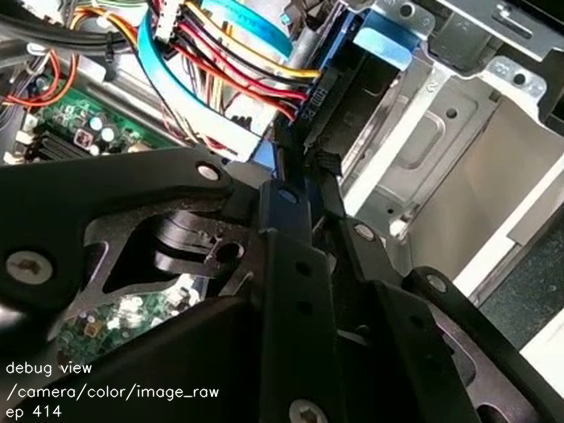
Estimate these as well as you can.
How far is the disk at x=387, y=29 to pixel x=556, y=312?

9.5cm

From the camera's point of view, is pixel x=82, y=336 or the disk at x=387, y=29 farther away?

pixel x=82, y=336

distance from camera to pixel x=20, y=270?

6.9cm

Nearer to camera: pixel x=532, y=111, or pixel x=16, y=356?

pixel x=16, y=356

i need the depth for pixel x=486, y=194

23.6cm

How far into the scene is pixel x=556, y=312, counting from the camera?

15.4cm

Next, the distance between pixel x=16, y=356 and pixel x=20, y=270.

1.2cm

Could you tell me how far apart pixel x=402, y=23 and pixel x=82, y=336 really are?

35.6cm

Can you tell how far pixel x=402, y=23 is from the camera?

14.5cm

